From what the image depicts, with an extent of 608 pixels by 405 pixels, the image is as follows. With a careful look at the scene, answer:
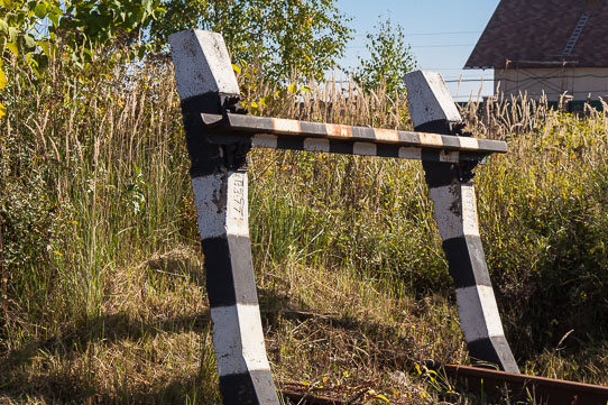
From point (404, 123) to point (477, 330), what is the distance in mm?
4474

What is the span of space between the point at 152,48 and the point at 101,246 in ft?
8.79

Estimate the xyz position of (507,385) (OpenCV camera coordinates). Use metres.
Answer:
(1.11, 1.00, 5.01)

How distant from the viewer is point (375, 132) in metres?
5.00

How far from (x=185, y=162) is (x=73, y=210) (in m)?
1.55

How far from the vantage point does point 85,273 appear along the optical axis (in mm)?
5743

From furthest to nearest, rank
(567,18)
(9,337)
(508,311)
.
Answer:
(567,18), (508,311), (9,337)

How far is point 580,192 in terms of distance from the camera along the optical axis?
7150 millimetres

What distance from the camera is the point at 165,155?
7435 mm

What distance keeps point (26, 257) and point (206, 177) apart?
5.72 feet

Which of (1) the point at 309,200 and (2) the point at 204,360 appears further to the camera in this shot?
(1) the point at 309,200

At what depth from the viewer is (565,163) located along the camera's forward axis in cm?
807

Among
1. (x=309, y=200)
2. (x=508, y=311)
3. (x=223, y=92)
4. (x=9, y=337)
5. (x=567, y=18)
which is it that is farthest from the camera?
(x=567, y=18)

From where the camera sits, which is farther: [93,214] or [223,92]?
[93,214]

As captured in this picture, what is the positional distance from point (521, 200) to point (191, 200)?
2.65 m

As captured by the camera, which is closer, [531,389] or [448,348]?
[531,389]

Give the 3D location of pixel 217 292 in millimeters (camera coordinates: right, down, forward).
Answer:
(-407, 425, 4473)

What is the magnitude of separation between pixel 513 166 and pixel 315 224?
1838mm

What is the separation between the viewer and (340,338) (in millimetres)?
5767

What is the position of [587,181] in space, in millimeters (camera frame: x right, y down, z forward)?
(2277, -172, 7324)

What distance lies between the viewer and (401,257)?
7.47m

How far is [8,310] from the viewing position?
5.64 meters

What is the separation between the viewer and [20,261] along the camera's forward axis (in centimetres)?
572
